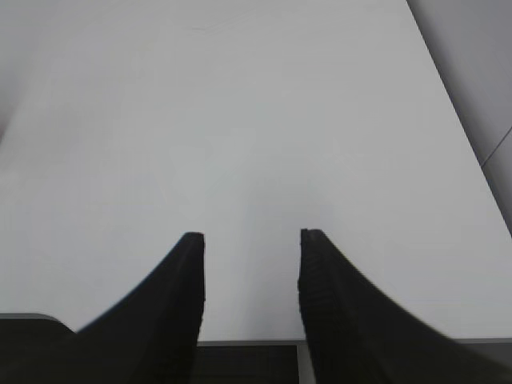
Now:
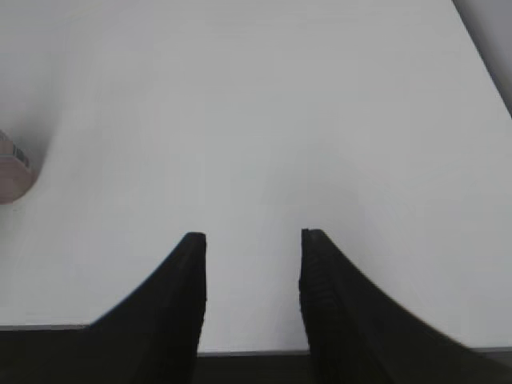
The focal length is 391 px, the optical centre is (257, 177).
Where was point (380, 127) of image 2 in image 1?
[343, 133]
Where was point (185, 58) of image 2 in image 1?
[156, 54]
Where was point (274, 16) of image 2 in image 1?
[247, 21]
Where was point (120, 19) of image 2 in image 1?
[92, 11]
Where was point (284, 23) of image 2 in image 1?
[257, 29]
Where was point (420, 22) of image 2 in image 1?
[385, 38]
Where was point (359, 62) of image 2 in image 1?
[326, 71]
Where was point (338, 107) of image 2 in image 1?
[305, 112]
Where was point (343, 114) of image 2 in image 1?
[309, 119]
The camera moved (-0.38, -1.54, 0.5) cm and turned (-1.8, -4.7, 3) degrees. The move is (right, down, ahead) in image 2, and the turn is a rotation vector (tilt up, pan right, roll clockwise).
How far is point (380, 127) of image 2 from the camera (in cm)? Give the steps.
Match in image 1: (343, 133)
Lens distortion: small
Without the rotation = (343, 133) rotated by (1.8, 4.7, -3) degrees = (375, 114)
Parallax in y = 114 - 127 = -13 px
Pixels from centre = 114 - 177 = -63 px
Depth = (focal length * move down - pixels from centre * move ahead) / parallax = (391 * (-1.54) - (-63) * 0.5) / (-13) = (-602.14 - (-31.5)) / (-13) = -570.64 / (-13) = 43.9 cm
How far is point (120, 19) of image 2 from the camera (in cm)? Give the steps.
Match in image 1: (92, 11)
Lens distortion: small
Without the rotation = (92, 11) rotated by (1.8, 4.7, -3) degrees = (118, 10)
Parallax in y = 10 - 19 = -9 px, too small to triangulate
Depth by eye ~ 59.8 cm
